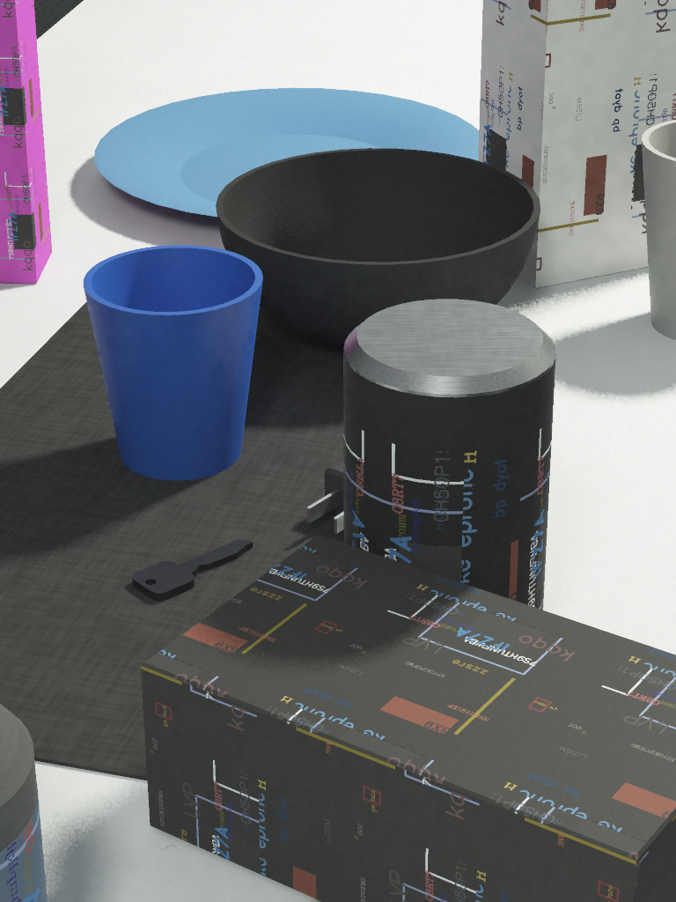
The depth of the spot at 614,179 is 0.98m.
The depth of the bowl @ 376,226 is 0.98m.
The depth of the can @ 451,442 is 0.62m.
The depth of the key @ 183,574 is 0.74m.
The depth of the spot at 351,755 is 0.56m.
The depth of the spot at 46,780 is 0.64m.
The z-distance from the camera to the cup @ 176,355 is 0.78m.
